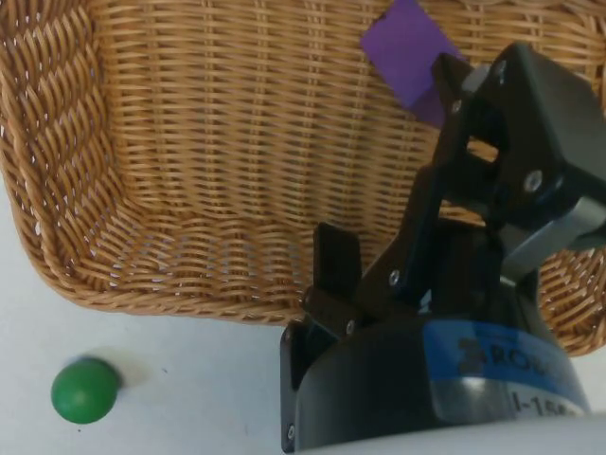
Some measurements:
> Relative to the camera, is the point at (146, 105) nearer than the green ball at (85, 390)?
yes
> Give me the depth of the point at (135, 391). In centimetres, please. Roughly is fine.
43 cm
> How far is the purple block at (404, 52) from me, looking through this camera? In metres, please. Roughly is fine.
0.24 m
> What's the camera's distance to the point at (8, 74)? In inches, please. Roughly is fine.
9 in
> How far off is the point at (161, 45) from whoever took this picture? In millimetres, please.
270 mm
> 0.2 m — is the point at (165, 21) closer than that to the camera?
no
